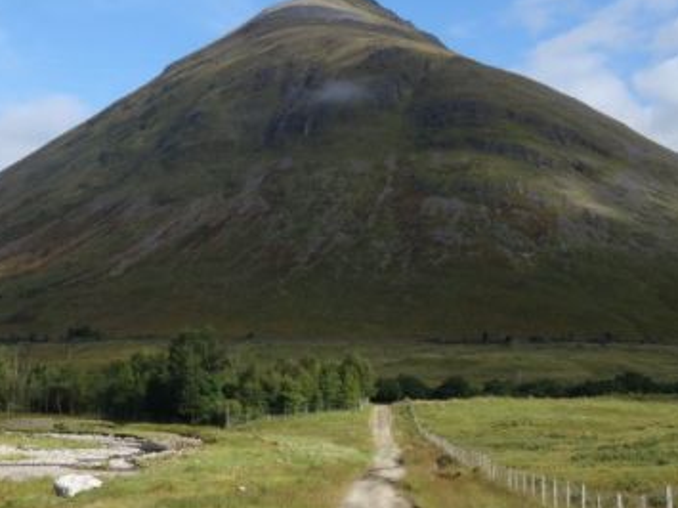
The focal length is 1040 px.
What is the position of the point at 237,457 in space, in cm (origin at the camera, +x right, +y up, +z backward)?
(-748, -1489, -7735)

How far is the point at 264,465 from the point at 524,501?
2788 cm

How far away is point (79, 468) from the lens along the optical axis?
263 ft

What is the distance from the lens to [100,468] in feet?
261

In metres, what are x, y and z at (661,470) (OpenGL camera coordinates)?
(18.66, -12.48, -61.70)

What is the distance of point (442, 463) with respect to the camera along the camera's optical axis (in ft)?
251

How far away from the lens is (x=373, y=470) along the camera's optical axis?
73.9 metres

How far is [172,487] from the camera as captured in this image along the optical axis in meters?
53.0

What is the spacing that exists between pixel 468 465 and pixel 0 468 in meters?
34.3

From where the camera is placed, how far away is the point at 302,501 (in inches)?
1912

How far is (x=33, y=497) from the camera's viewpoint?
55.0 m

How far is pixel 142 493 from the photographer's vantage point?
51.3 meters

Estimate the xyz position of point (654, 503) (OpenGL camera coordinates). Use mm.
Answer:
(14011, -11043, -47554)

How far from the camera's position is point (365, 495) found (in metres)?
55.3
